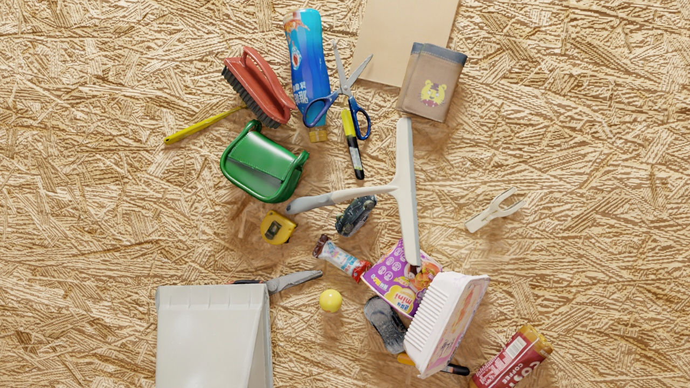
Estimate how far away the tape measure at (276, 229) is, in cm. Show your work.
Opposite edges: (262, 220), (290, 236)
Actual span across the line of sight ≈ 5.8 cm
Span in pixels = √((290 − 262)² + (236 − 220)²) = 32 px
Focal length ≈ 490 px
Depth = focal length × actual span ÷ span in pixels = 490 × 5.8 ÷ 32 = 88.8 cm
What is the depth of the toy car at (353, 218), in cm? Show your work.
Opposite edges: (337, 232), (375, 195)
Actual span across the line of sight ≈ 9.0 cm
Span in pixels = √((375 − 337)² + (232 − 195)²) = 53 px
Depth = focal length × actual span ÷ span in pixels = 490 × 9.0 ÷ 53 = 83.2 cm
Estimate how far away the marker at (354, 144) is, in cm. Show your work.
Opposite edges: (344, 109), (360, 179)
Actual span across the line of sight ≈ 12.4 cm
Span in pixels = √((360 − 344)² + (179 − 109)²) = 72 px
Depth = focal length × actual span ÷ span in pixels = 490 × 12.4 ÷ 72 = 84.4 cm
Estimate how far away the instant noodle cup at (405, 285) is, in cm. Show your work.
Opposite edges: (364, 273), (415, 313)
Actual span across the line of sight ≈ 10.6 cm
Span in pixels = √((415 − 364)² + (313 − 273)²) = 65 px
Depth = focal length × actual span ÷ span in pixels = 490 × 10.6 ÷ 65 = 79.9 cm
